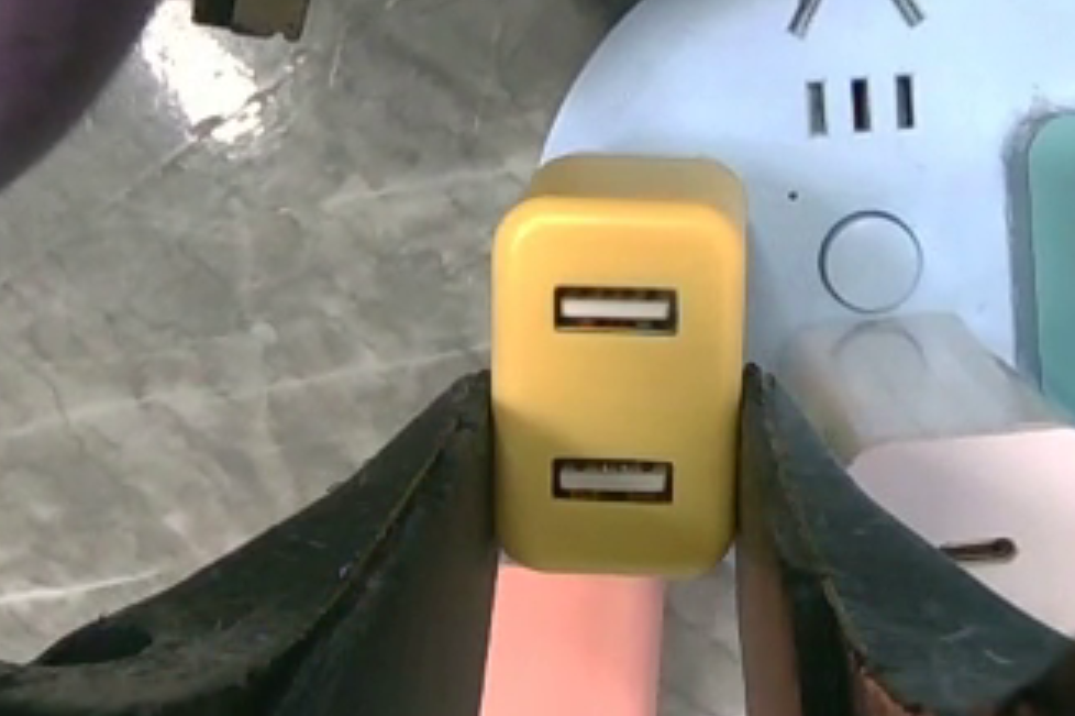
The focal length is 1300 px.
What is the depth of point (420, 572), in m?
0.091
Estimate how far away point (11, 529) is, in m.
0.223
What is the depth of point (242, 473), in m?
0.222
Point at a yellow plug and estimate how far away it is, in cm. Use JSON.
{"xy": [621, 301], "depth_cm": 13.0}
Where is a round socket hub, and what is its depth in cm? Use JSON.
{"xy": [855, 54], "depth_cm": 18.6}
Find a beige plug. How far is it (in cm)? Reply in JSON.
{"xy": [967, 466], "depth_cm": 13.6}
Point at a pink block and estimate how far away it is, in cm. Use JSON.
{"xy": [572, 697], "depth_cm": 19.9}
